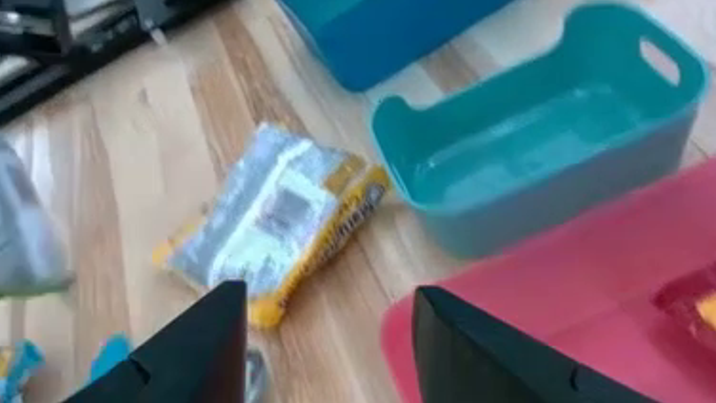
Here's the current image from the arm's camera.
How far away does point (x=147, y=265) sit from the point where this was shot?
Looks like 0.433 meters.

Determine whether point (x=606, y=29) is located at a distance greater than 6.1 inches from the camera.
yes

